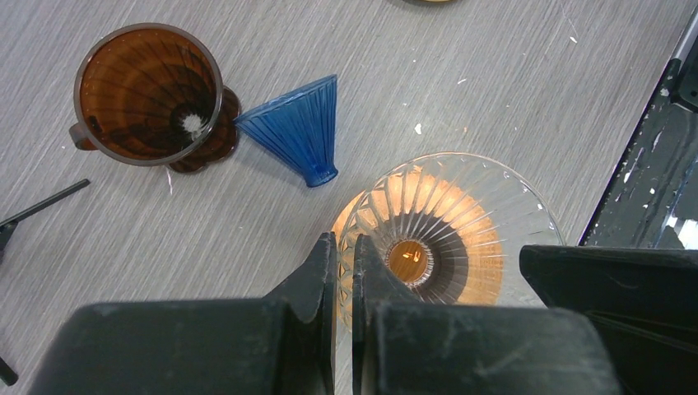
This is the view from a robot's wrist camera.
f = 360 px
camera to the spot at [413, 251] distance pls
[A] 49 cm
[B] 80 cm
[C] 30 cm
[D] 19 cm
[D] 19 cm
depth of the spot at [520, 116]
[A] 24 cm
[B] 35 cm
[B] 35 cm
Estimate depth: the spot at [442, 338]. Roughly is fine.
3 cm
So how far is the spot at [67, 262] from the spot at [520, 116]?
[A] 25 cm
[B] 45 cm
[B] 45 cm
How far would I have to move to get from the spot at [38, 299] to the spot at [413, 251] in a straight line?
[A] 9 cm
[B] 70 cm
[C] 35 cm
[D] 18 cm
[C] 35 cm
